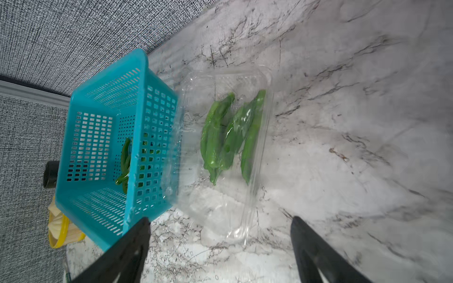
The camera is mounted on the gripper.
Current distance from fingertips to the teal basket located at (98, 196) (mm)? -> about 392 mm
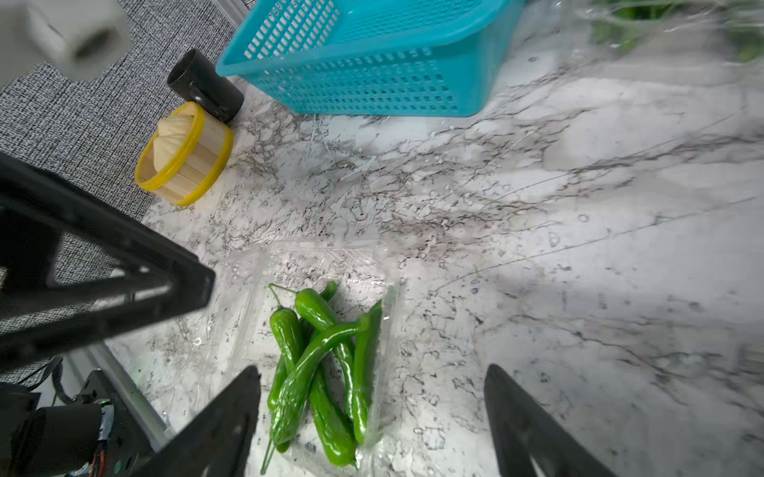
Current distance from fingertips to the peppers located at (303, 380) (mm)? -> about 123 mm
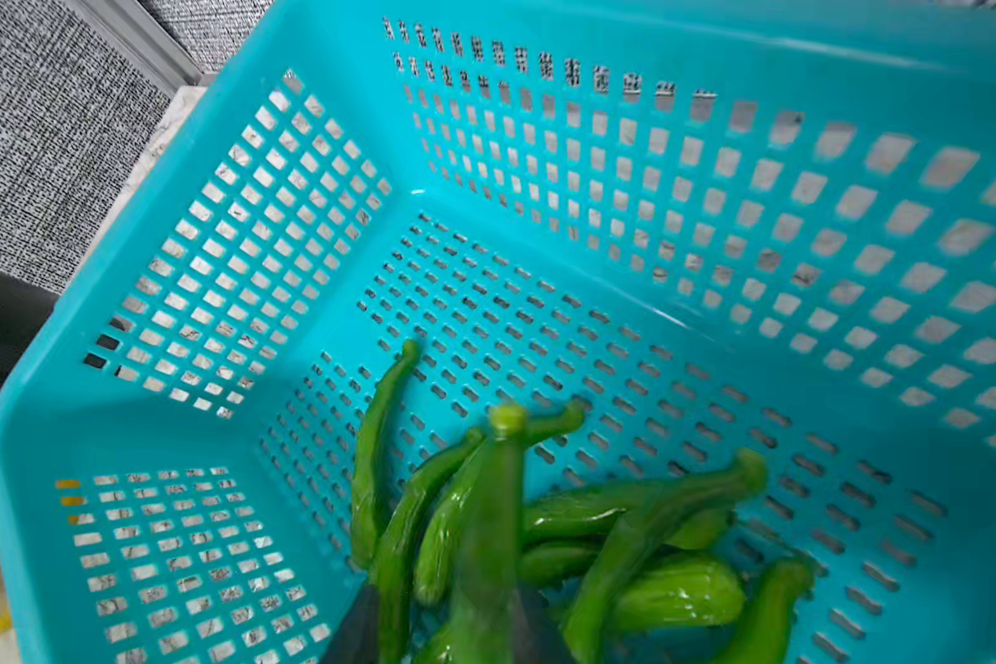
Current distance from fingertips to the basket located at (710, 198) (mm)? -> about 142 mm
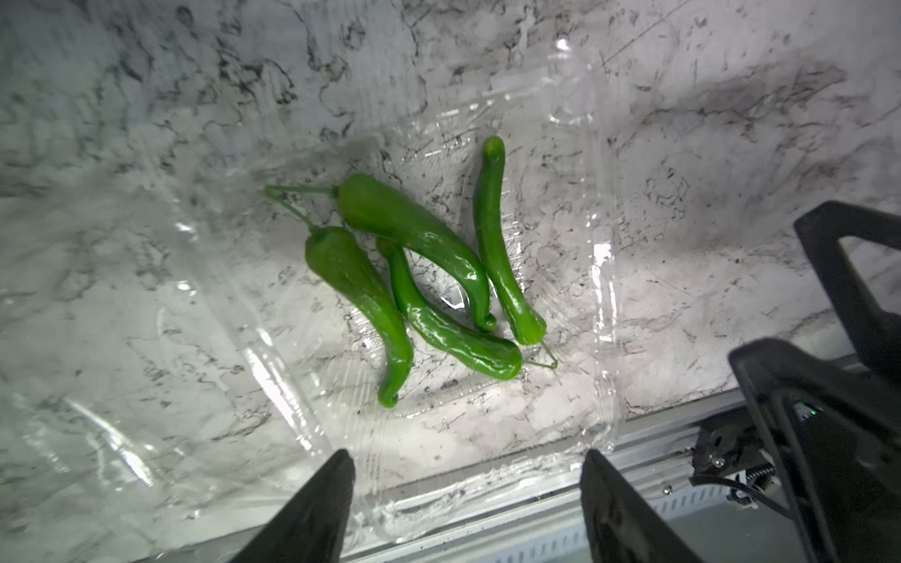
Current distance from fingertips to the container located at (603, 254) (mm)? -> about 140 mm
